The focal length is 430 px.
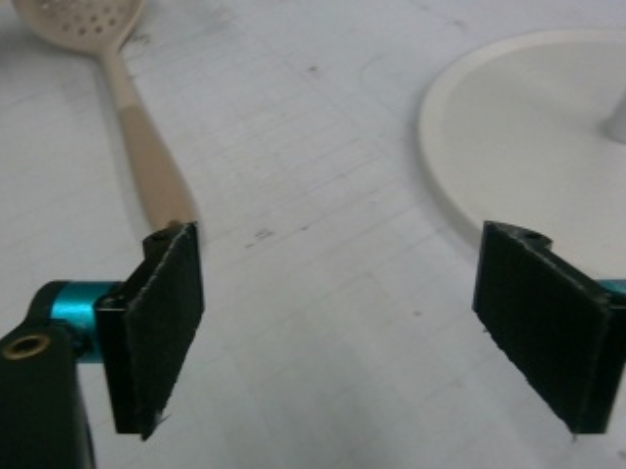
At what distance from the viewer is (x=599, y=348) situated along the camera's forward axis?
2.83 inches

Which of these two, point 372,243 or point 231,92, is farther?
point 231,92

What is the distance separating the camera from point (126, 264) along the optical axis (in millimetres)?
209

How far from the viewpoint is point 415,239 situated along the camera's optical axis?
0.206 metres

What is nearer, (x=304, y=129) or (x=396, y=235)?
(x=396, y=235)

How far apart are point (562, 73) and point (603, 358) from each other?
240 mm

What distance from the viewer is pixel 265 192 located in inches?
9.10

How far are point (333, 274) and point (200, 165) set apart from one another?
0.109 metres

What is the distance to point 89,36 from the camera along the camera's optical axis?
0.330 metres

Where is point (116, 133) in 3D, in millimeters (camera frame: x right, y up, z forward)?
(-128, 66, 271)

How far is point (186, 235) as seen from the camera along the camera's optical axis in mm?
101

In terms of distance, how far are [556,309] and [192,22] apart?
1.190 ft

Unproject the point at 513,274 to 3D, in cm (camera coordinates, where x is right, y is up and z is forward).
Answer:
(4.4, -0.9, 9.5)

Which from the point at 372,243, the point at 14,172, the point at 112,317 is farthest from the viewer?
the point at 14,172

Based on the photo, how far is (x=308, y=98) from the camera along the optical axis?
0.278m

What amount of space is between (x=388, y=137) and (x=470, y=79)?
0.211 feet

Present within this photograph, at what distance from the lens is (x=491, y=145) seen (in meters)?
0.225
